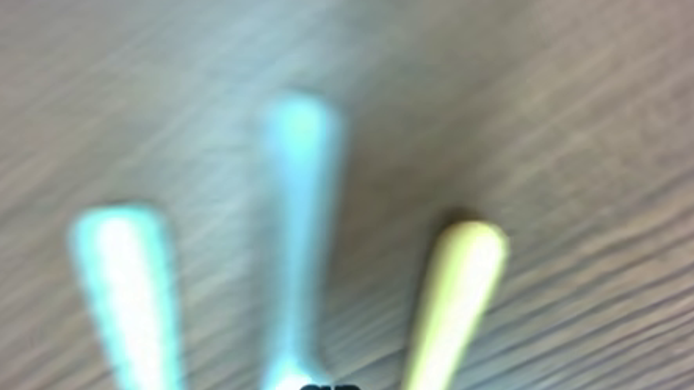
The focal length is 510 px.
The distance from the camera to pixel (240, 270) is 7.3in.
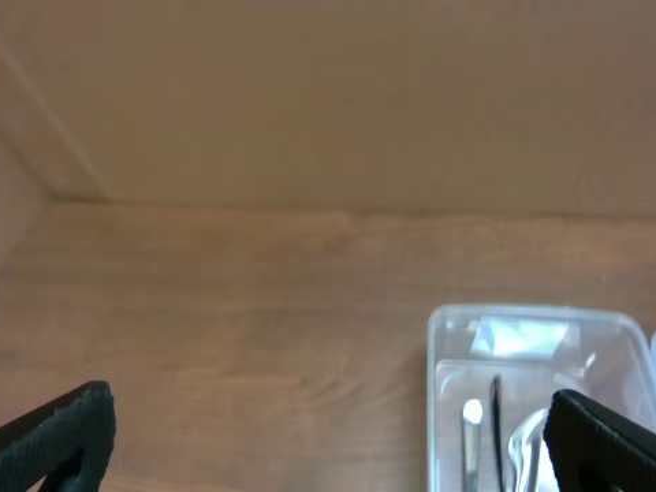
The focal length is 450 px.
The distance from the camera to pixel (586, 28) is 15.7in.
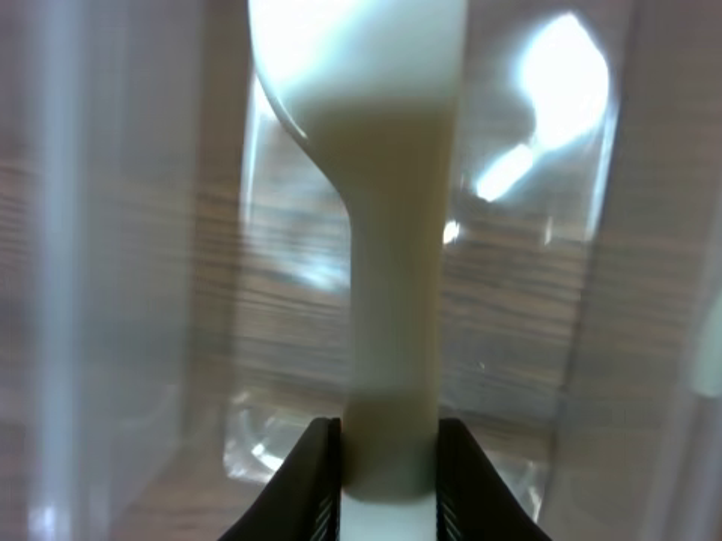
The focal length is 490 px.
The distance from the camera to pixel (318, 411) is 9.6in.
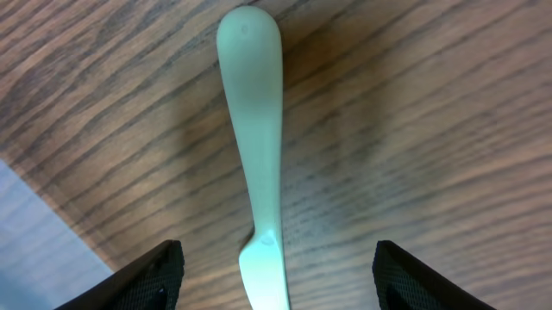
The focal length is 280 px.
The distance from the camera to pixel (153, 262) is 2.9in.
